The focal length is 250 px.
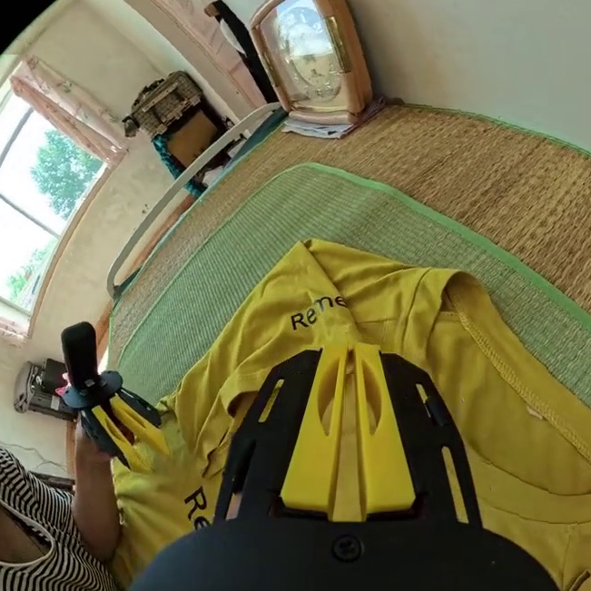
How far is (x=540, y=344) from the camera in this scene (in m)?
0.158

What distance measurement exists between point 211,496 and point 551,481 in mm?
401

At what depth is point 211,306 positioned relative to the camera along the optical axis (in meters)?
0.474

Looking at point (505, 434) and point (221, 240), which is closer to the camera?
point (505, 434)

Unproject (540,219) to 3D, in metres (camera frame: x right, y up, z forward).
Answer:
(0.280, 0.112, 0.208)

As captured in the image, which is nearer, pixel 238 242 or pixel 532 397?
pixel 532 397

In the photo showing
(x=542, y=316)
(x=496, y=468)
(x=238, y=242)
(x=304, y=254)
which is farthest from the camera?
(x=238, y=242)

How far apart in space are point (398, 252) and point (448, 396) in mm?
184

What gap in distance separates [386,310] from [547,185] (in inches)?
11.48

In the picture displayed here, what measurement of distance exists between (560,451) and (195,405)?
1.473 ft

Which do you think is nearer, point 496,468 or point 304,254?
point 496,468

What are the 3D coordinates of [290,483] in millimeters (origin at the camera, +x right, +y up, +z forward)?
(-3, -48, 55)

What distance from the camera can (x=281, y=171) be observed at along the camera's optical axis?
59.6cm

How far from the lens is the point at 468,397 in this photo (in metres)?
0.172

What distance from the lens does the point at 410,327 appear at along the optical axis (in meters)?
0.219

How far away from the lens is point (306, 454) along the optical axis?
0.063 m

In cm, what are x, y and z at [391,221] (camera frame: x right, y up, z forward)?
(12.5, 10.5, 32.6)

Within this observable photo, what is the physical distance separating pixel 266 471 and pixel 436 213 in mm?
338

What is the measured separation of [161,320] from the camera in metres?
0.588

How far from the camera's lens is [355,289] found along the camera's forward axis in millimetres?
286

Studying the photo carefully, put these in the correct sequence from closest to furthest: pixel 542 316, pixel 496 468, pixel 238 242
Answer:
1. pixel 496 468
2. pixel 542 316
3. pixel 238 242

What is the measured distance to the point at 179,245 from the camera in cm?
75.4

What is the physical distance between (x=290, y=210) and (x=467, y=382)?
0.416 meters
